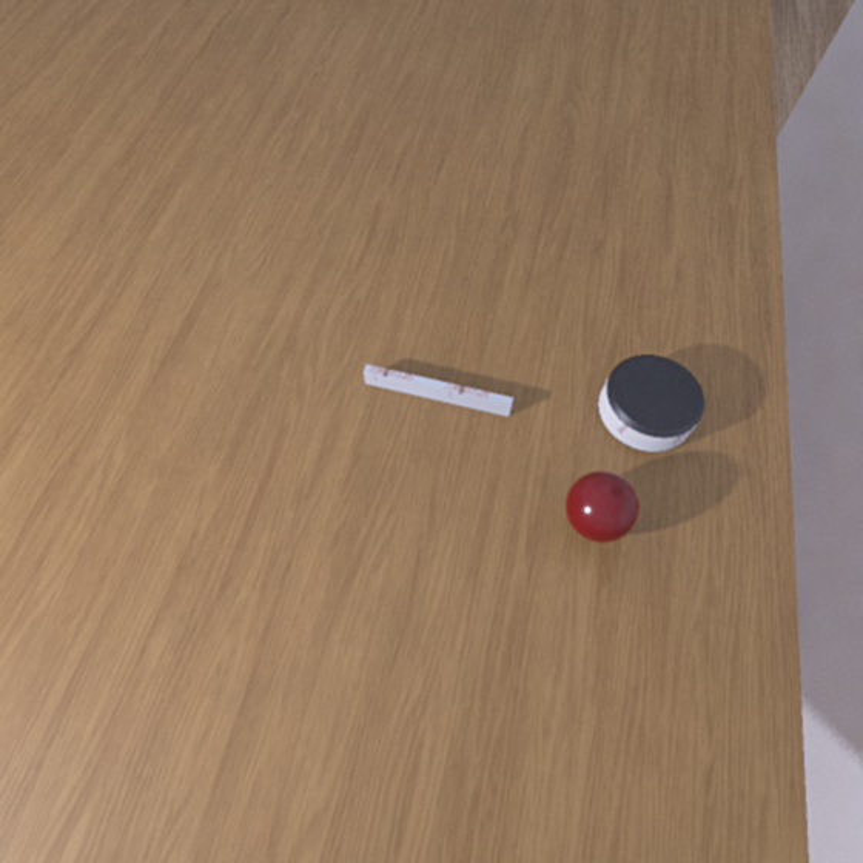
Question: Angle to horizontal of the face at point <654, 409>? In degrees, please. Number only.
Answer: 0

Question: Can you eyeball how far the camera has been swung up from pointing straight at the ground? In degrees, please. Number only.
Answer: 28

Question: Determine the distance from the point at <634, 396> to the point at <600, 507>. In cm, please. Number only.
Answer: 12.1

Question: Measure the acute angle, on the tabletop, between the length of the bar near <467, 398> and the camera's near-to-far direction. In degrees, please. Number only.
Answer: 77

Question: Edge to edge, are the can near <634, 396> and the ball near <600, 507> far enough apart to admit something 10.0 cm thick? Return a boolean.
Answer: false

